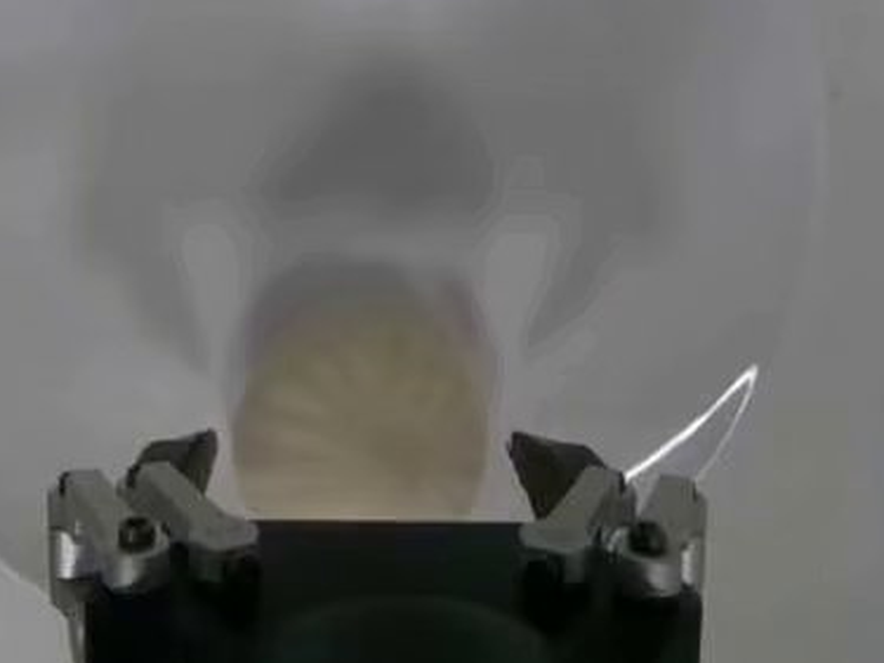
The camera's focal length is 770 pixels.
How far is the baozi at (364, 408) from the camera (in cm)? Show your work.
True size ≈ 8.4 cm
Endpoints: (239, 408), (484, 408)
Size in the image = 484 - 239 = 245 px
Depth = focal length × true size / size in the image = 770 × 8.4 / 245 = 26.4 cm
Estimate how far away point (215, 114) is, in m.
0.253
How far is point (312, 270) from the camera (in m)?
0.259
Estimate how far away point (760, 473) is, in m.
0.279
